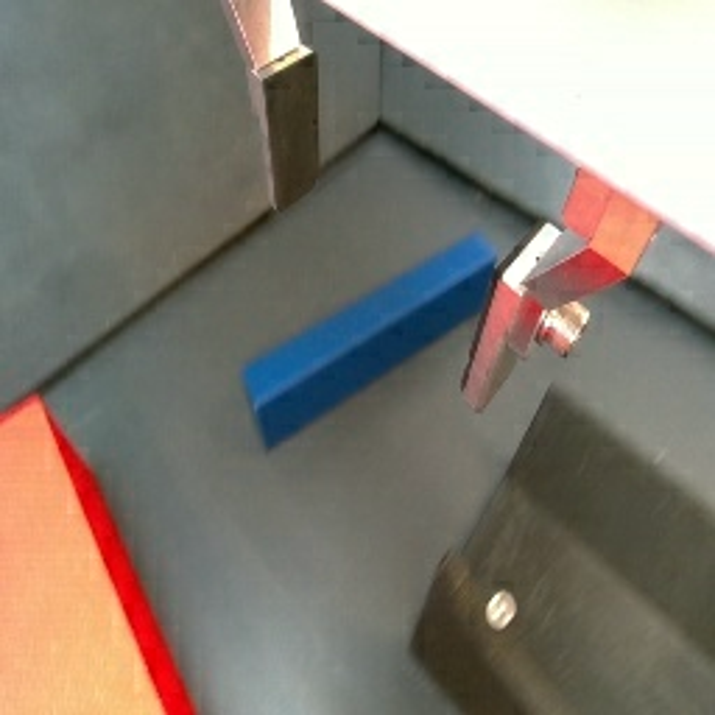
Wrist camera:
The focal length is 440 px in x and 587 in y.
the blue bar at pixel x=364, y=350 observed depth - 22.7 centimetres
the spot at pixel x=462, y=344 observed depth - 26.1 centimetres
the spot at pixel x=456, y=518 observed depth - 21.0 centimetres
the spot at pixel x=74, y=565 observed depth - 14.8 centimetres
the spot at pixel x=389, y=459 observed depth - 22.5 centimetres
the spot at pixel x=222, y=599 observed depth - 19.2 centimetres
